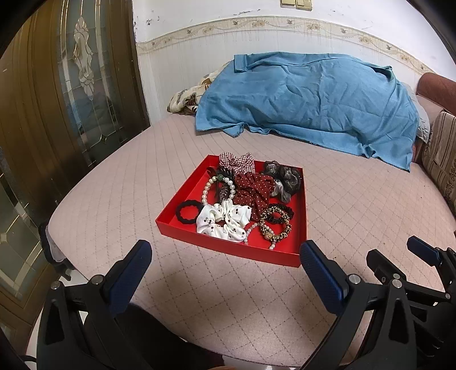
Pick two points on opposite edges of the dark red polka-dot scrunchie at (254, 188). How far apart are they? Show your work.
Physical size ≈ 6.0 cm
Edges: (236, 192), (268, 199)
Size in the image = √((268 − 236)² + (199 − 192)²) = 33 px
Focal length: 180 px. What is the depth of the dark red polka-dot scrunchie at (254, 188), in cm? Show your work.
Distance = focal length × physical size / size in the image = 180 × 6.0 / 33 = 32.7 cm
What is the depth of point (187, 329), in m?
0.172
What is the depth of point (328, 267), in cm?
7.2
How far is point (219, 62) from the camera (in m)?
0.825
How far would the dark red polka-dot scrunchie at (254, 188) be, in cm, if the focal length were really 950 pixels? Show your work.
Distance = focal length × physical size / size in the image = 950 × 6.0 / 33 = 172.7 cm
